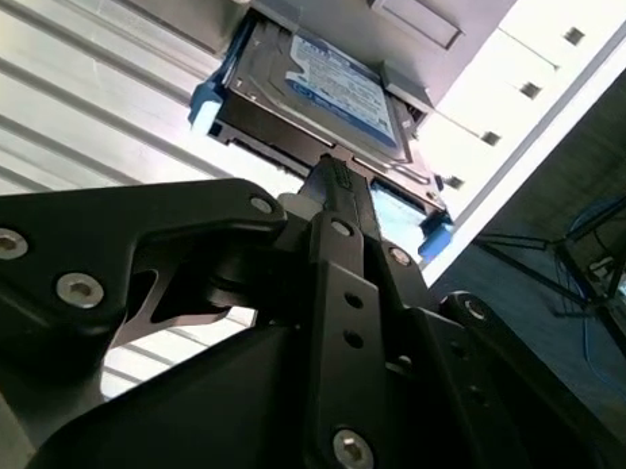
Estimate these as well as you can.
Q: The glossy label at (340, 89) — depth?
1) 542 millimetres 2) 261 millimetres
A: 2) 261 millimetres
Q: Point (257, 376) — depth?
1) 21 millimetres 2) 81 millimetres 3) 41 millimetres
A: 2) 81 millimetres
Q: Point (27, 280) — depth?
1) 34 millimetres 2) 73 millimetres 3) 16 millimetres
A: 2) 73 millimetres
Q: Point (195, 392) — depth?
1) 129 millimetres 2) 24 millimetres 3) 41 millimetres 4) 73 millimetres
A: 4) 73 millimetres
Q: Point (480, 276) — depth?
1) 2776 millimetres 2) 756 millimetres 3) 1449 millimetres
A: 3) 1449 millimetres
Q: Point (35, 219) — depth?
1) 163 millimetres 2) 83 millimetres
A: 2) 83 millimetres
